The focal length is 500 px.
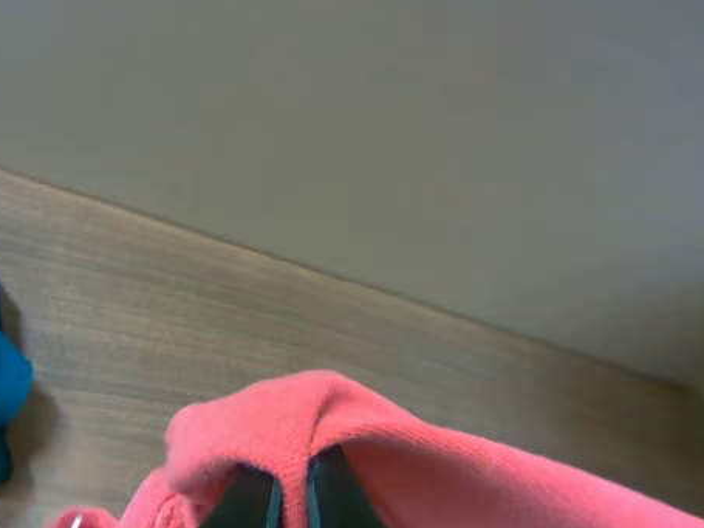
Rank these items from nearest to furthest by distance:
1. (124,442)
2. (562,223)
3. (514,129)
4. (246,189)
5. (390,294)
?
(124,442)
(514,129)
(246,189)
(562,223)
(390,294)

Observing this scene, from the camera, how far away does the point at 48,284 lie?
48.2 centimetres

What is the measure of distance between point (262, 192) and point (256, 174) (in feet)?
0.090

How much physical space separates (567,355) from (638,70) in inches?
19.55

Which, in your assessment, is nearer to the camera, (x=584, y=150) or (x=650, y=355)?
(x=584, y=150)

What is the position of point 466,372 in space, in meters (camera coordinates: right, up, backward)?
(0.155, -0.149, -0.709)

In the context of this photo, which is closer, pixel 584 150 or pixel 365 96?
pixel 365 96

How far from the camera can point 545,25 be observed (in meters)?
0.459

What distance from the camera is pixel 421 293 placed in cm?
74.0

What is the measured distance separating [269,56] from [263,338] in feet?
0.994

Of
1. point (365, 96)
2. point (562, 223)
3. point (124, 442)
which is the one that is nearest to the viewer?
point (124, 442)

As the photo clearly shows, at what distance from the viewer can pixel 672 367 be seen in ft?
3.046

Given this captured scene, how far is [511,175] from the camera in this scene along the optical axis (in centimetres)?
58.8

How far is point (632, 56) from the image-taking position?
1.598ft

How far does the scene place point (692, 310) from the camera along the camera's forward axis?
2.631ft

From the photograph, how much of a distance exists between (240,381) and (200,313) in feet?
0.300

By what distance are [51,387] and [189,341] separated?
141mm

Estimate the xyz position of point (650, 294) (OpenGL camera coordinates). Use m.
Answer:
(0.427, -0.045, -0.768)

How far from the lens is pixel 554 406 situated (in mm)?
758

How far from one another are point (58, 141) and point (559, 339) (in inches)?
30.62

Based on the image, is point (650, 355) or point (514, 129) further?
point (650, 355)

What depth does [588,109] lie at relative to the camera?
527mm

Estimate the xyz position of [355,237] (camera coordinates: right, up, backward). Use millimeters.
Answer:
(2, 34, -648)
